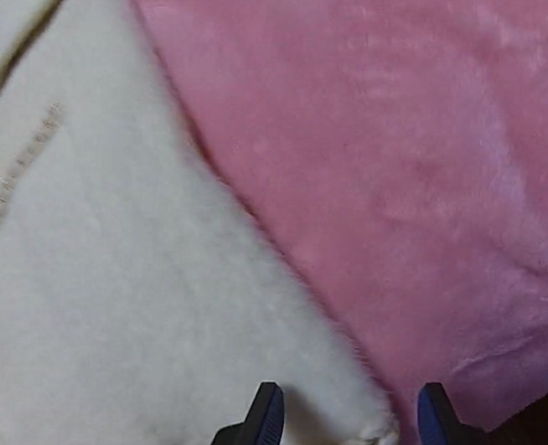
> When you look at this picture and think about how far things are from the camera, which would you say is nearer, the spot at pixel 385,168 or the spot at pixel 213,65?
spot at pixel 385,168
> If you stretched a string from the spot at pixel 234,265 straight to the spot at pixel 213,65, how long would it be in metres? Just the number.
0.076
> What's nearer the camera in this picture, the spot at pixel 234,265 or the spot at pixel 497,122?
spot at pixel 497,122
